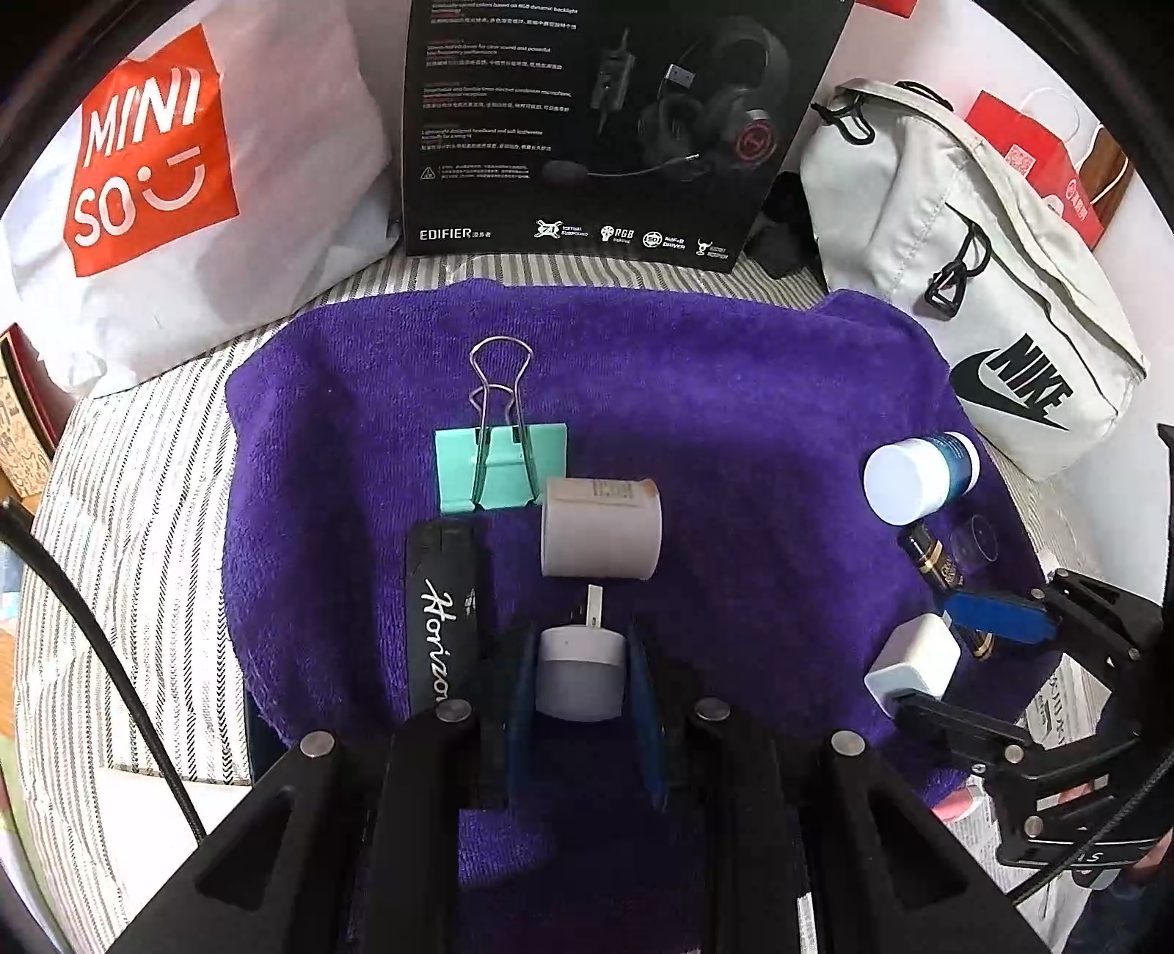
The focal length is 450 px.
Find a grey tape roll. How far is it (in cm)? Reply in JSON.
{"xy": [600, 529], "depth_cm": 11.9}
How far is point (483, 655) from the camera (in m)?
0.12
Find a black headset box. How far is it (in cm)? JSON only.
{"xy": [602, 125], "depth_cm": 16.2}
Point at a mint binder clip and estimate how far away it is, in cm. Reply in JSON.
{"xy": [501, 467], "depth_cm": 13.8}
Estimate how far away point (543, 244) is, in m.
0.23
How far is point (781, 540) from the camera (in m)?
0.16
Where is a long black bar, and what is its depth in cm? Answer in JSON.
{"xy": [441, 610], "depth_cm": 11.6}
